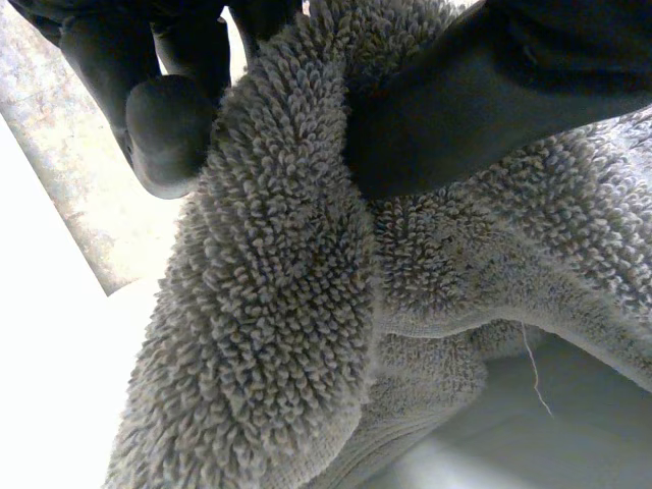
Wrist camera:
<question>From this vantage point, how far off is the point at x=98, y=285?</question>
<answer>660 millimetres</answer>
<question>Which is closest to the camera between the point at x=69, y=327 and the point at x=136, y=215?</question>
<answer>the point at x=69, y=327</answer>
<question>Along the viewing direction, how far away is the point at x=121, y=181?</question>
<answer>639 millimetres</answer>
